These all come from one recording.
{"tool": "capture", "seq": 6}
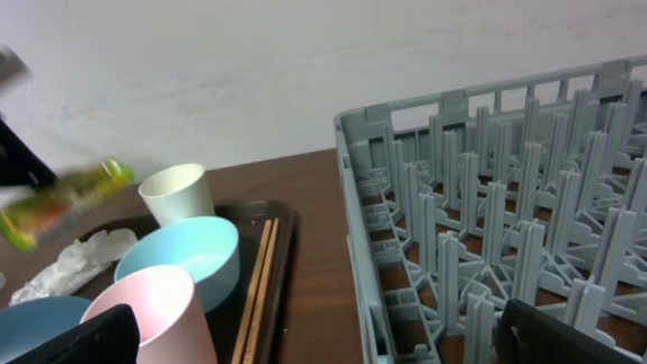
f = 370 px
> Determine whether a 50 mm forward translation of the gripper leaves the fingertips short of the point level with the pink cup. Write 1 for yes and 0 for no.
1
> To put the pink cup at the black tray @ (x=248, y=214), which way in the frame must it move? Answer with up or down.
Up
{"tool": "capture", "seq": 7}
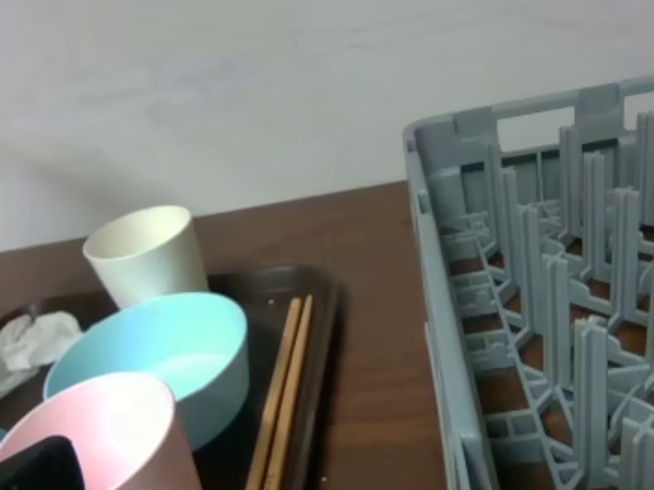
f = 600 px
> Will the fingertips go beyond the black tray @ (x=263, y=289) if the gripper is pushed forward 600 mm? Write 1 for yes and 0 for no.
1
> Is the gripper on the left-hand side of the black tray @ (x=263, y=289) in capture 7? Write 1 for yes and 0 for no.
0
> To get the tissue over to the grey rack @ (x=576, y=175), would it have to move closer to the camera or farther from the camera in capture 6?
Closer
